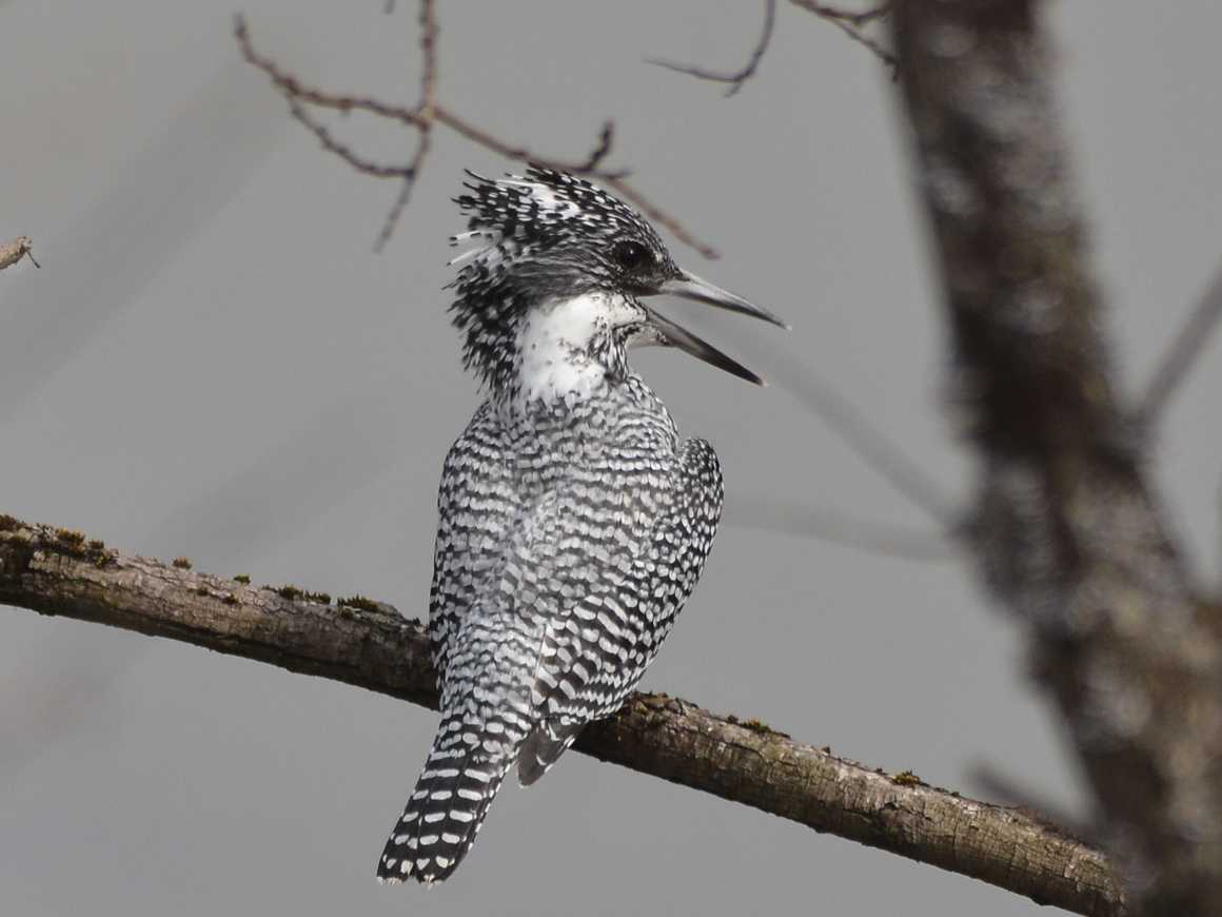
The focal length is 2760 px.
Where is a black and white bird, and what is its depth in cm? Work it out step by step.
Pixel: (553, 496)
Edge pixels: (447, 876), (604, 193)
Size in the image = sqrt((604 - 447)**2 + (876 - 193)**2) = 701 px
Physical size ~ 35.0 cm
Depth = focal length * physical size / size in the image = 2760 * 35.0 / 701 = 137.8 cm
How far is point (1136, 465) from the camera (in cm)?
76.2
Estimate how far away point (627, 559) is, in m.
1.364
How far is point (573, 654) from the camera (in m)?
1.306
